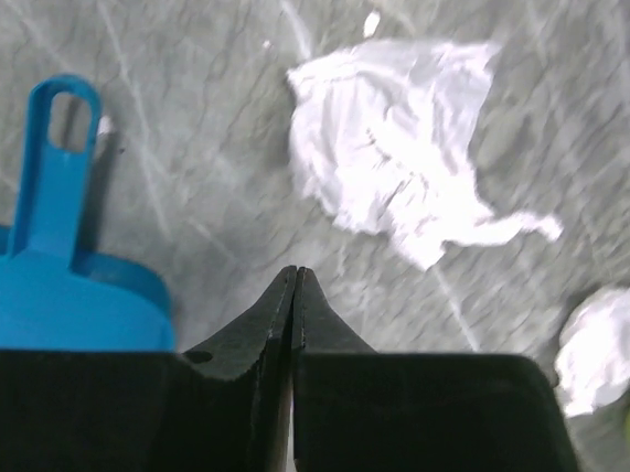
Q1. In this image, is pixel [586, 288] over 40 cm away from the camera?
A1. No.

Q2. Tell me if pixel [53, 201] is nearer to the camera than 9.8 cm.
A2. No.

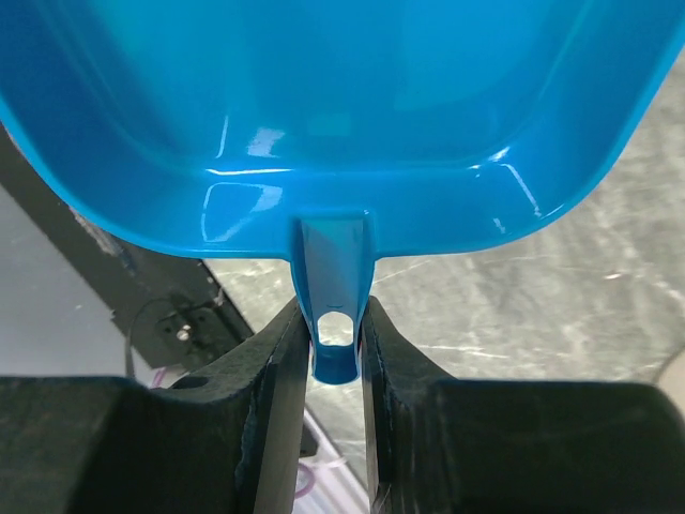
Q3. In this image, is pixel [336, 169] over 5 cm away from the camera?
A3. Yes.

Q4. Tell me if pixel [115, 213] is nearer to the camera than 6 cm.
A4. No.

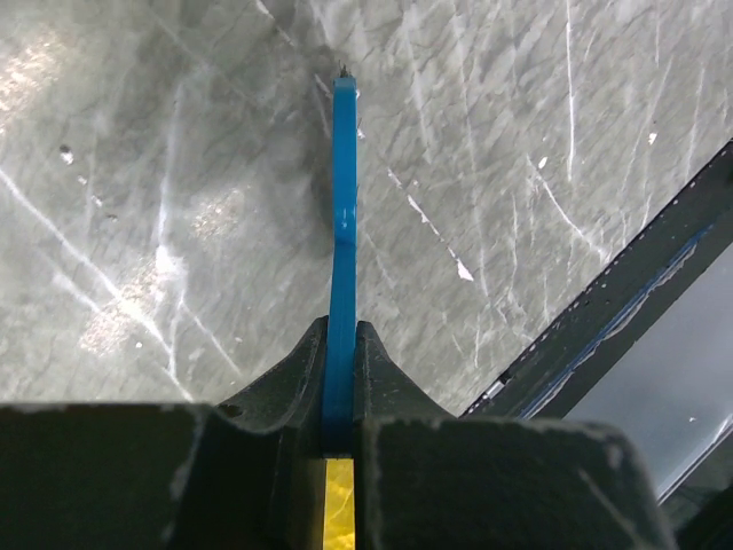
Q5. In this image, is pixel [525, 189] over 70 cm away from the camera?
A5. No.

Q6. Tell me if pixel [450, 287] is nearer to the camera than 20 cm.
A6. No.

